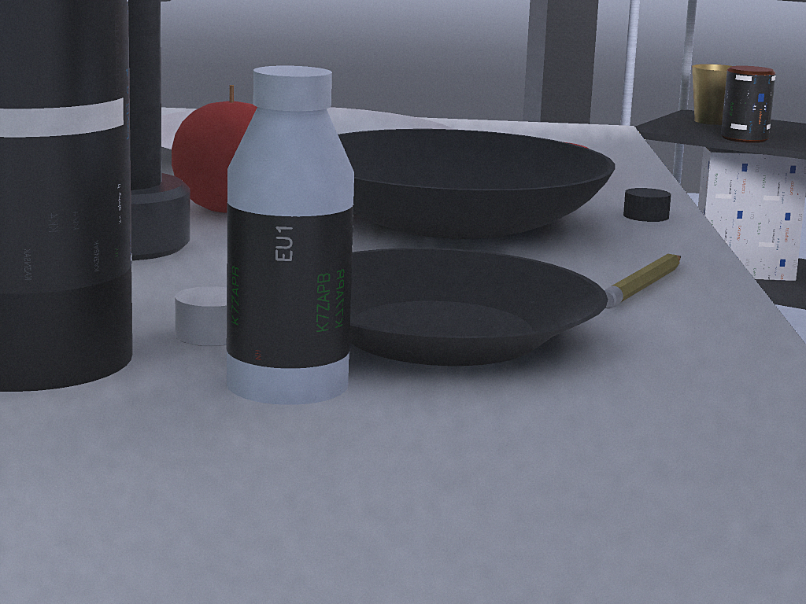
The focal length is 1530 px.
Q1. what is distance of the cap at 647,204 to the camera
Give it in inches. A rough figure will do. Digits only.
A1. 36

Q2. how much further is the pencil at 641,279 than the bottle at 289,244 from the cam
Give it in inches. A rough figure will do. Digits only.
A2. 8

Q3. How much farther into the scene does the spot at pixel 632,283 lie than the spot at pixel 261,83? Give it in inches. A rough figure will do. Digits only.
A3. 7

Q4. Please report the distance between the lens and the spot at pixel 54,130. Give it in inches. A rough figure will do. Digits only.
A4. 23

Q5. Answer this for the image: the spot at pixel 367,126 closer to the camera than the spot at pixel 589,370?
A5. No

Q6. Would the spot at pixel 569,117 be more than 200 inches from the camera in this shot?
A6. No

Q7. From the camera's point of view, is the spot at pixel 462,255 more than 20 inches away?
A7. Yes

